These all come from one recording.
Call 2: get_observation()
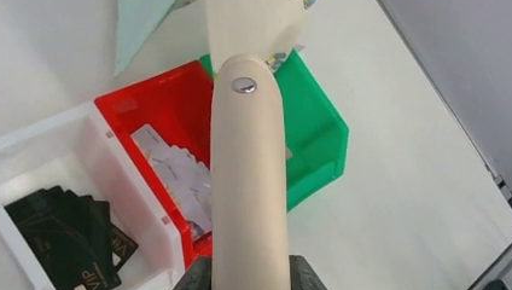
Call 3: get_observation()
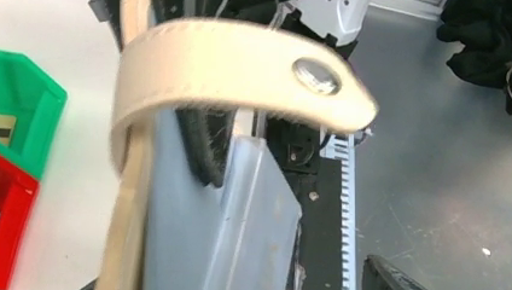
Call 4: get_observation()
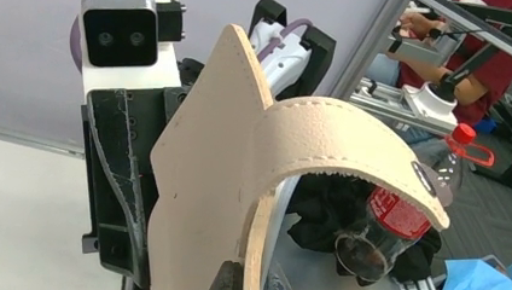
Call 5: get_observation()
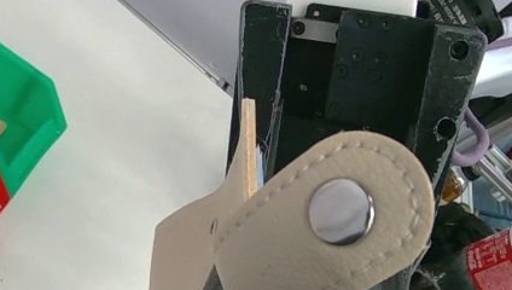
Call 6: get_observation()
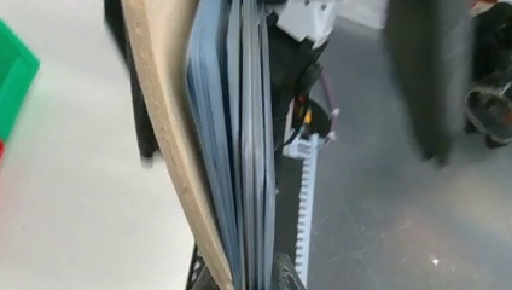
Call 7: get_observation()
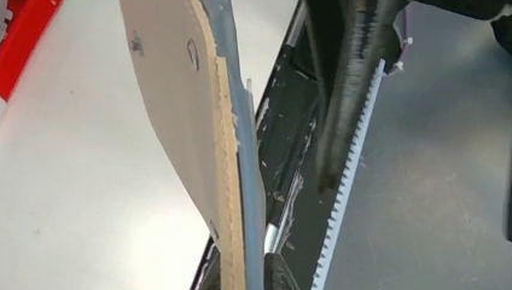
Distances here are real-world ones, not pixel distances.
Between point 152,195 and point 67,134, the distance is 9.3cm.
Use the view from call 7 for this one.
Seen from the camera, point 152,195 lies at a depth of 48.8cm.
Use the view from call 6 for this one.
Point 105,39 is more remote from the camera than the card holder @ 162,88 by 60.1cm.
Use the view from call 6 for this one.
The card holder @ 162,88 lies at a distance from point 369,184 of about 62.8cm.
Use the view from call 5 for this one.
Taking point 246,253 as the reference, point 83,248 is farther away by 47.8cm.
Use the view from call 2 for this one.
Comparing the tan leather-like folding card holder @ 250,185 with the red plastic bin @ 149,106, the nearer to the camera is the tan leather-like folding card holder.
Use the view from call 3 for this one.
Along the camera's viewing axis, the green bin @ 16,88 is 58.0cm out.
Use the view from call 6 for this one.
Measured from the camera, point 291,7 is 57.0cm away.
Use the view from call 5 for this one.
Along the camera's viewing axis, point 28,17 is 70.0cm out.
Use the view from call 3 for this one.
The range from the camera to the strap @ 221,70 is 9.2cm.
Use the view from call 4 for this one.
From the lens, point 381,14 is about 84.6cm away.
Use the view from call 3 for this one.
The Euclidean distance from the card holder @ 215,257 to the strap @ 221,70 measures 7.2cm.
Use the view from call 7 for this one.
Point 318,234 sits 54.7cm from the camera.
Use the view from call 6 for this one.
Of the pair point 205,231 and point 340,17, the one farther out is point 340,17.
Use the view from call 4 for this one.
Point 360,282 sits 90.3cm from the camera.
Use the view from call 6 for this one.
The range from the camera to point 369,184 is 69.3cm.
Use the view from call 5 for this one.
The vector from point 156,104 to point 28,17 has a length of 19.8cm.
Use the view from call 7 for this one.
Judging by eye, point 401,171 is 62.5cm from the camera.
